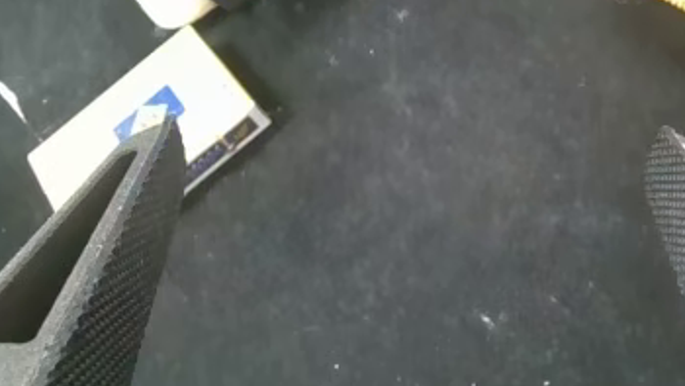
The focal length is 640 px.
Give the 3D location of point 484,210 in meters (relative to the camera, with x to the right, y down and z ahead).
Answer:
(0.053, 0.006, 0.237)

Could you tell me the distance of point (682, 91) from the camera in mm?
229

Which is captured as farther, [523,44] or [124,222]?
[523,44]

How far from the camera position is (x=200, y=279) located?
26.6 cm

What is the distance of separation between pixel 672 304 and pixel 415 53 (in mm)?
141

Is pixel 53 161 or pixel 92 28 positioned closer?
pixel 53 161

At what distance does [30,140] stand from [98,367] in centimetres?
27.1

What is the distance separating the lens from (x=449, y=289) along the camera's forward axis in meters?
0.230

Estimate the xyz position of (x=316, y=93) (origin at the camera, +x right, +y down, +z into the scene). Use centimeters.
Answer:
(-1.1, -4.4, 28.2)

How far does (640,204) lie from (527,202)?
0.039 metres

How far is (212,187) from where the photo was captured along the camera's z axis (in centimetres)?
28.1

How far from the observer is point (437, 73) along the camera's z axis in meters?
0.266

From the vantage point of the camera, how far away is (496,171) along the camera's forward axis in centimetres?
24.1

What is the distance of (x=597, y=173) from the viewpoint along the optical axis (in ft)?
0.748

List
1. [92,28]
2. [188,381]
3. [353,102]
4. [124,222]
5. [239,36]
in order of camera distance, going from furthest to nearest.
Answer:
[92,28], [239,36], [353,102], [188,381], [124,222]

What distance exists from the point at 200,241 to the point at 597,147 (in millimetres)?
164

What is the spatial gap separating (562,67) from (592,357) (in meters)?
0.112

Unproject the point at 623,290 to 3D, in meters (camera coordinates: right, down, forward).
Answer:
(0.094, 0.033, 0.210)

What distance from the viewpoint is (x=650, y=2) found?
0.809 ft

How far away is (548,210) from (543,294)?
0.031m

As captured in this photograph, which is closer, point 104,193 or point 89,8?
point 104,193

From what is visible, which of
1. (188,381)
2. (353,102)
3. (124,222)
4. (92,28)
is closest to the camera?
(124,222)

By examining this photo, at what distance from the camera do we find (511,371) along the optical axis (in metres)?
0.213
